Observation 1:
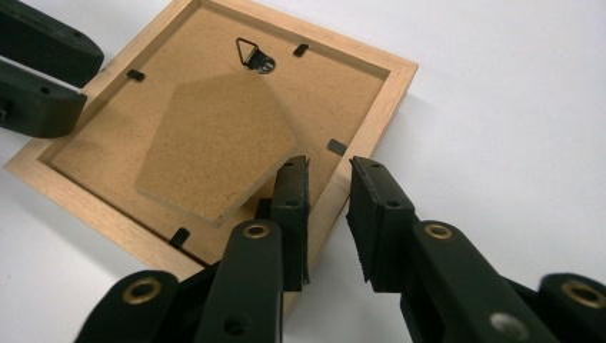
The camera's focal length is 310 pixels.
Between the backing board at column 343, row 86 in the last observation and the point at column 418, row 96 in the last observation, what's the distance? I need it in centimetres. 6.5 cm.
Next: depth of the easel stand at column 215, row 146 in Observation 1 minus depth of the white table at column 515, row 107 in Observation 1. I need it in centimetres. -6.8 cm.
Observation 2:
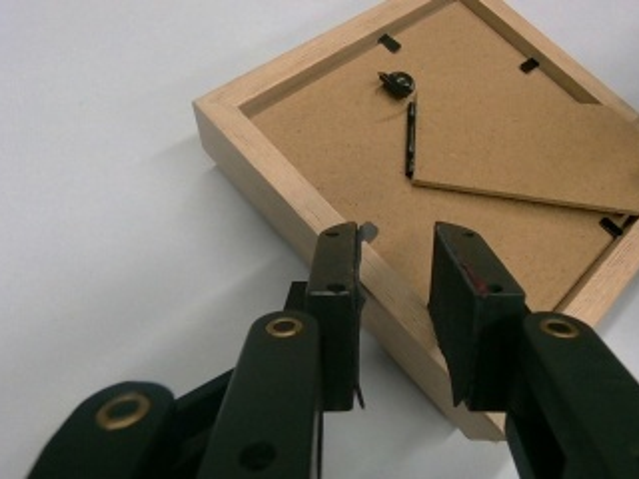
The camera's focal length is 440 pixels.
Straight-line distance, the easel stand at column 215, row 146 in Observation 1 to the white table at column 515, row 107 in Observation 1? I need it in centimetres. 15.6 cm.
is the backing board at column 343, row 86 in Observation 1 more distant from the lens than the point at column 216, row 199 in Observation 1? Yes.
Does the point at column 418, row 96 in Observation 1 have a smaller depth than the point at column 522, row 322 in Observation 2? No.
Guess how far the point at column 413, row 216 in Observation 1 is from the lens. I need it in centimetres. 7.0 cm.
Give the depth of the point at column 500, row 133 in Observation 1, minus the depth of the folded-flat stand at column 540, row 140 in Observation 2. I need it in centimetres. 2.2 cm.
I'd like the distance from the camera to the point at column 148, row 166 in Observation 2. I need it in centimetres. 15.2 cm.
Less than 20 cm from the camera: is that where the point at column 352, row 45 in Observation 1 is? Yes.
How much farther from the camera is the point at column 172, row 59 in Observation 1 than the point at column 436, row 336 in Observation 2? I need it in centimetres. 4.3 cm.
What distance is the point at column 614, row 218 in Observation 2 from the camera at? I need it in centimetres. 12.4 cm.
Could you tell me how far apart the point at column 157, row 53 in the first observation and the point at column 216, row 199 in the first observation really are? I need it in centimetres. 9.1 cm.
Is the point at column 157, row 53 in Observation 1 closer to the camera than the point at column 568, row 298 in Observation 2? No.
